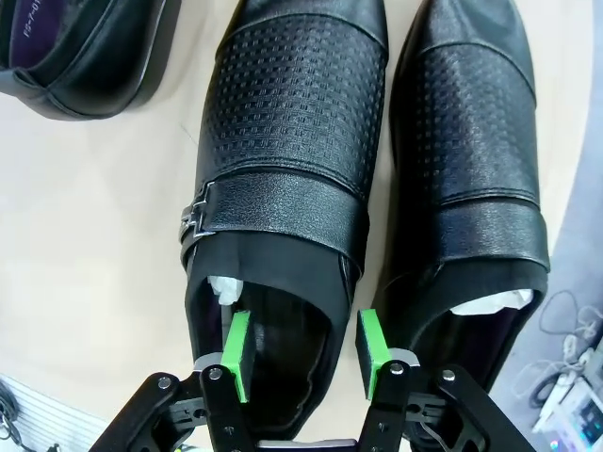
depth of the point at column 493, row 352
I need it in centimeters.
Roughly 14.9 centimeters from the viewpoint.
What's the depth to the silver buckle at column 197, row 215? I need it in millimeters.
That's 124 millimeters.
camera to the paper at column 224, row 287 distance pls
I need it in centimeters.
14.1 centimeters from the camera.
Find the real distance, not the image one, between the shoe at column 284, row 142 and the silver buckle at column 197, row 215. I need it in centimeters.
My estimate is 4.2 centimeters.
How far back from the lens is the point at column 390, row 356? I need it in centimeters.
Estimated at 10.6 centimeters.
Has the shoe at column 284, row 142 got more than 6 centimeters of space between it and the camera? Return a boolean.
true
